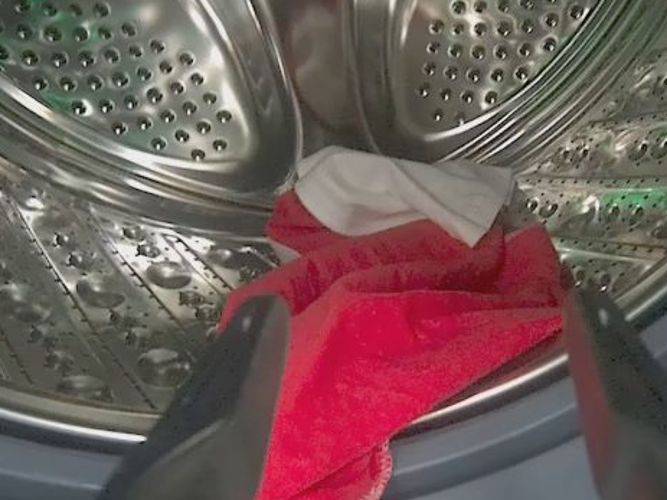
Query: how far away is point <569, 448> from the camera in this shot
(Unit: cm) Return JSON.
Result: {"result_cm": 18.7}
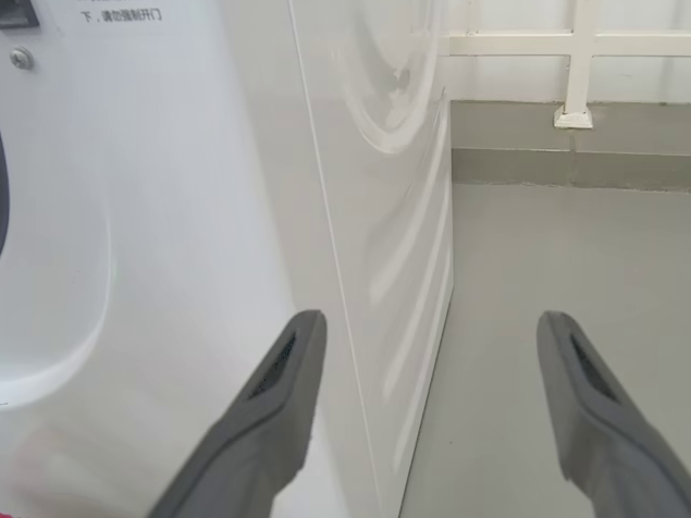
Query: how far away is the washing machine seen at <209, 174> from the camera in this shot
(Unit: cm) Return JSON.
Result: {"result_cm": 19.9}
